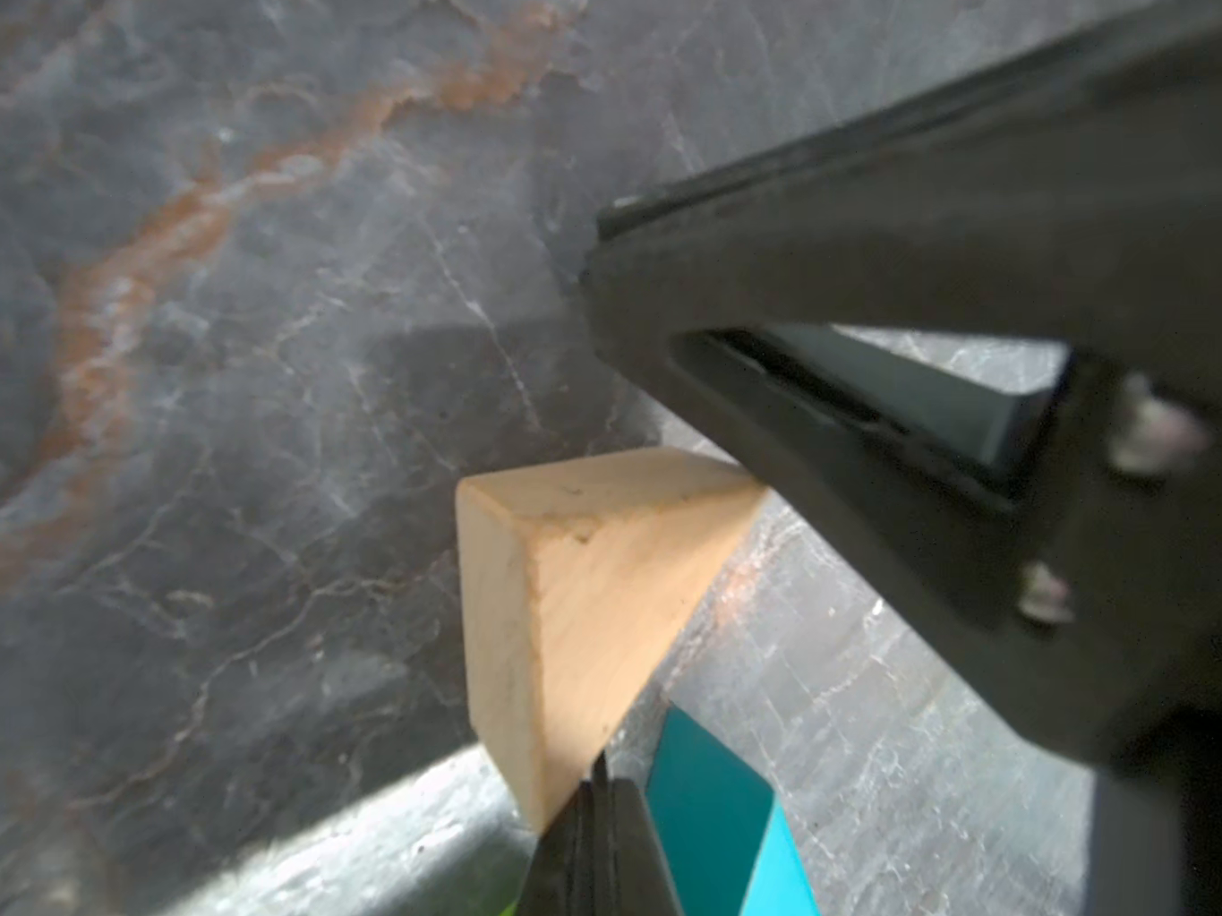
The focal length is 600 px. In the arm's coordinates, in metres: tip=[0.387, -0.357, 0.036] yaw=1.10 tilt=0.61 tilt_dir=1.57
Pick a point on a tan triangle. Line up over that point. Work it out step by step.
Tan triangle: at (599, 545)
Where the gripper would land: (530, 754)
Error right in the picture ≈ -0.002 m
Error up in the picture ≈ 0.045 m
Picture right, in the arm's axes = (cos(yaw), sin(yaw)) = (cos(1.10), sin(1.10)) = (0.454, 0.891)
Picture up, in the arm's axes = (-sin(yaw), cos(yaw)) = (-0.891, 0.454)
Move = error right × picture right + error up × picture up = -0.002 × (0.454, 0.891) + 0.045 × (-0.891, 0.454) = (-0.041, 0.019) m
Goal = tip + move = (0.387, -0.357) + (-0.041, 0.019) = (0.346, -0.338) m
Distance to move = √((-0.041)² + 0.019²) = 0.045 m
Already lined up (within 0.02 m)? 0.045 ≥ 0.02, so no
